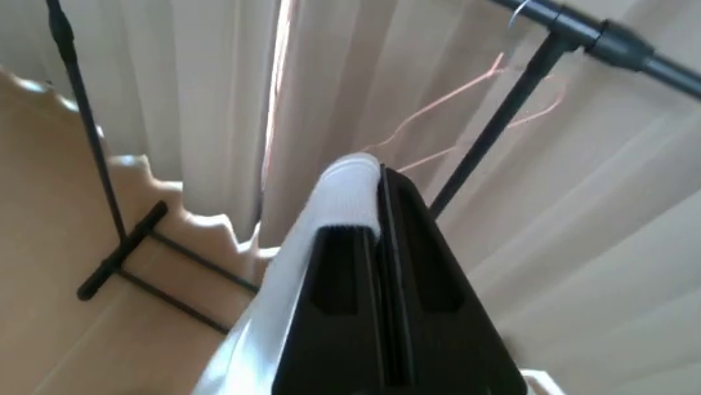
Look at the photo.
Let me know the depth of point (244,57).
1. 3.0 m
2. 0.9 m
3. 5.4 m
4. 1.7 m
2. 0.9 m
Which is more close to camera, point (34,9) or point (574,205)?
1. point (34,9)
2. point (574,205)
2. point (574,205)
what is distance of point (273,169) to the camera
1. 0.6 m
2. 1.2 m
2. 1.2 m
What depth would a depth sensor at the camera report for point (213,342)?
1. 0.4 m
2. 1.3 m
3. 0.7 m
2. 1.3 m
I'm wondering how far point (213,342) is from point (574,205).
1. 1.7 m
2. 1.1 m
2. 1.1 m
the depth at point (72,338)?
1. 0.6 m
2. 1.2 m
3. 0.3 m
2. 1.2 m
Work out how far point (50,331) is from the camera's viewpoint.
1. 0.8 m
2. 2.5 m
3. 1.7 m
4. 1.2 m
4. 1.2 m
